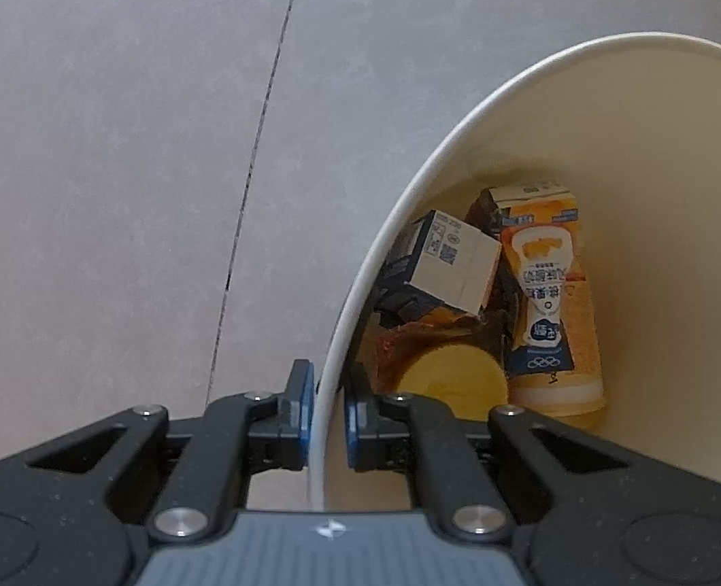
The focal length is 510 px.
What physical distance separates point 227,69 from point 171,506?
1.208 feet

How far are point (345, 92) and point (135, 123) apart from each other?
16.7 centimetres

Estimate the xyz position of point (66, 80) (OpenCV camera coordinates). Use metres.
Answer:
(-0.243, -0.174, 0.351)

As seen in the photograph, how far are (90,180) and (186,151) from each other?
0.084 m

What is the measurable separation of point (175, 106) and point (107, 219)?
102mm

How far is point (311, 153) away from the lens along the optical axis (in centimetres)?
37.4

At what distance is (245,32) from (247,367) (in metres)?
0.262

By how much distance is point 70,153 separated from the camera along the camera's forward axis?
35.6 cm

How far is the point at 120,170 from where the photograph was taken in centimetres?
36.1

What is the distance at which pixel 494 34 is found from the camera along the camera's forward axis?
15.03 inches

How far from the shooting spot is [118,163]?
36.1 cm

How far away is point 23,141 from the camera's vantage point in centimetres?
35.1

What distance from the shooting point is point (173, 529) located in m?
0.062

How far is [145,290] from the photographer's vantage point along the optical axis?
370 mm

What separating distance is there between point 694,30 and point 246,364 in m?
0.544

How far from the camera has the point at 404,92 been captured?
378 mm

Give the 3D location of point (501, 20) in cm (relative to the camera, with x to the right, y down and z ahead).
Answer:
(12.3, -22.9, 38.2)

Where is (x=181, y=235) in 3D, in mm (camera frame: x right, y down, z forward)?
(-134, -42, 369)
